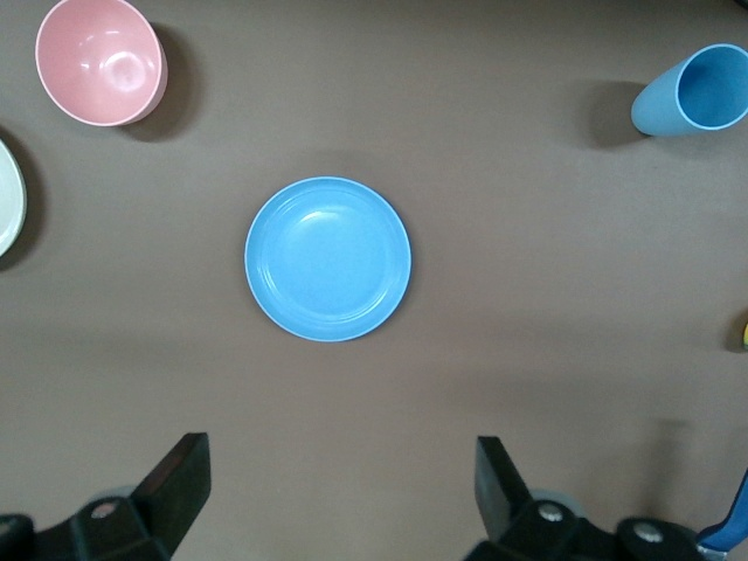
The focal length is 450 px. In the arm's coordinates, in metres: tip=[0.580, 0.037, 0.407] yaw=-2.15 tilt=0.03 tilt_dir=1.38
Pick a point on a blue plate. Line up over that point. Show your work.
Blue plate: pixel (329, 248)
Where the gripper would land: (373, 289)
Error right in the image ≈ -0.054 m
Error up in the image ≈ 0.052 m
Image right, in the arm's axes = (cos(yaw), sin(yaw)) = (cos(-2.15), sin(-2.15)) = (-0.547, -0.837)
Image up, in the arm's axes = (-sin(yaw), cos(yaw)) = (0.837, -0.547)
Move = error right · image right + error up · image up = -0.054 · (-0.547, -0.837) + 0.052 · (0.837, -0.547) = (0.073, 0.017) m
New position = tip + move = (0.580, 0.037) + (0.073, 0.017) = (0.653, 0.054) m
Length of the move = √(0.073² + 0.017²) = 0.075 m
Lined up before moving (within 0.02 m)? 0.075 ≥ 0.02, so no
